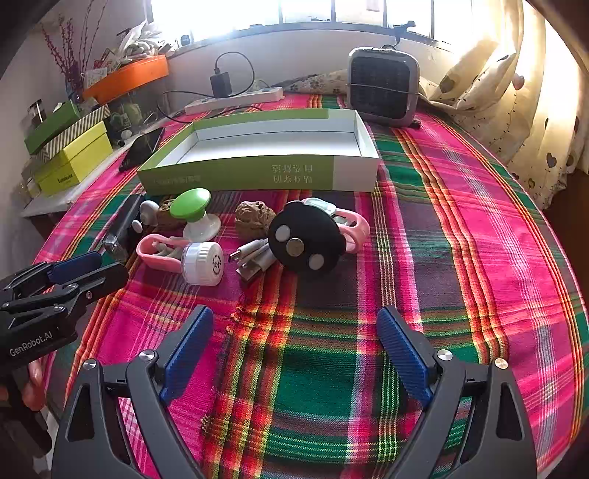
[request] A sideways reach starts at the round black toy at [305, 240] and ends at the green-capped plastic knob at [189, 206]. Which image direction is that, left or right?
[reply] left
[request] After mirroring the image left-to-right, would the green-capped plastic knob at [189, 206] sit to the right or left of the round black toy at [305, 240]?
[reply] right
